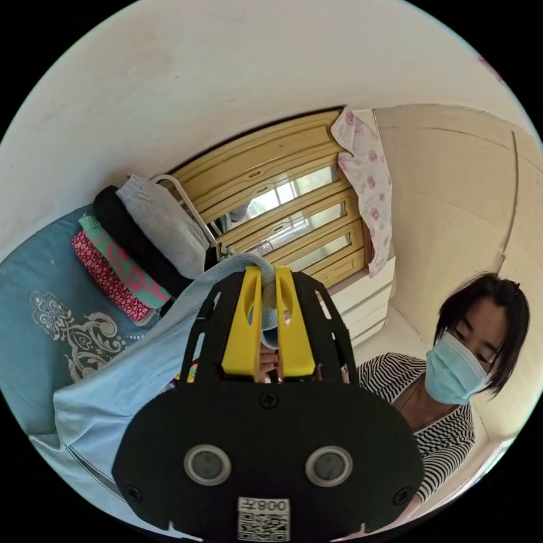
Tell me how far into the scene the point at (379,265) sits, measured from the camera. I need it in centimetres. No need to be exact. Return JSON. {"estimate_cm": 187}
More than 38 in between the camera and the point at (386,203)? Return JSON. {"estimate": true}
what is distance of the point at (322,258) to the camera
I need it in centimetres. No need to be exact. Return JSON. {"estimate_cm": 185}
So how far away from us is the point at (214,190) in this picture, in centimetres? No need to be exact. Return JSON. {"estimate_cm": 113}
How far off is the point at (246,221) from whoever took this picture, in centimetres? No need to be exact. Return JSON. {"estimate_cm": 142}
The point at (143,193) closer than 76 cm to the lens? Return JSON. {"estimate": true}
